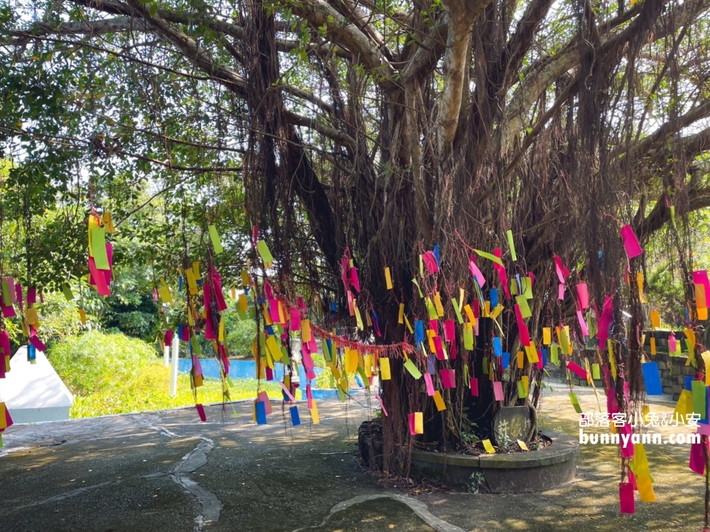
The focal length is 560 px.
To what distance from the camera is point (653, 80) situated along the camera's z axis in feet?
14.9

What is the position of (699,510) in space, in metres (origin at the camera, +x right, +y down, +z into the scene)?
(2.17, 1.54, 3.55)

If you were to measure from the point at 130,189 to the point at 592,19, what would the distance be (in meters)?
3.85

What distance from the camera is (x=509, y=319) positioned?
4.40 metres

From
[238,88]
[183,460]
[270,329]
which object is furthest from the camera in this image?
[183,460]

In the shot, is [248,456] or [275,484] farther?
[248,456]

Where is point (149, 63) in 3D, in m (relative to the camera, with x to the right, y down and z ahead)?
(-1.26, -1.24, 3.46)

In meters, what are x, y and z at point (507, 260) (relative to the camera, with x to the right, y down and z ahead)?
(1.11, -0.04, 4.11)

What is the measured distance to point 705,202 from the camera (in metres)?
4.17

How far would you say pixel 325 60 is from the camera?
403 cm

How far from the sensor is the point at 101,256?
2.17m

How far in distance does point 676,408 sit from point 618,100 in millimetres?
1507

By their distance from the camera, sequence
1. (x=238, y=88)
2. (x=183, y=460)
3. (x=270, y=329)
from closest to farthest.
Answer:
(x=270, y=329)
(x=238, y=88)
(x=183, y=460)

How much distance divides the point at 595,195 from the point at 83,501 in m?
3.87

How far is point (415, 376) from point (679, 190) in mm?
1688

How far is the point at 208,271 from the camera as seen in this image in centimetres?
394

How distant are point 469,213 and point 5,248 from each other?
5124 millimetres

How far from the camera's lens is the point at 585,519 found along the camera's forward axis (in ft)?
11.3

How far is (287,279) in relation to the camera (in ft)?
11.7

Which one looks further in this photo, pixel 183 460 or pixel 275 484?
pixel 183 460

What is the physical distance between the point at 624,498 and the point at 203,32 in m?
3.49

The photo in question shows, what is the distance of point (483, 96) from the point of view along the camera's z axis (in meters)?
3.51

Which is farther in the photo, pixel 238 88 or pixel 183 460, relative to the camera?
pixel 183 460
